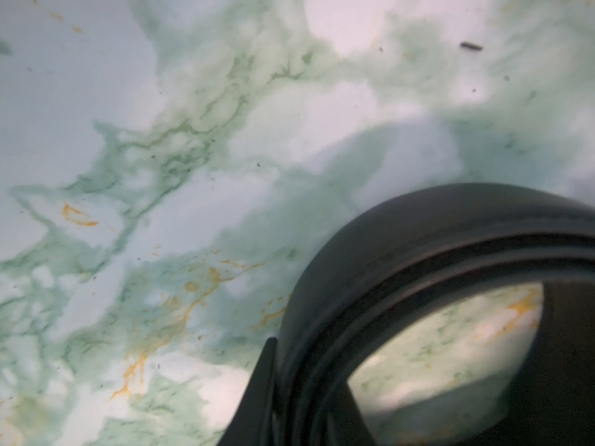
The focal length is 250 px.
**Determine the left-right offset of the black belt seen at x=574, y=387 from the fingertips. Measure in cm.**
10.8 centimeters right

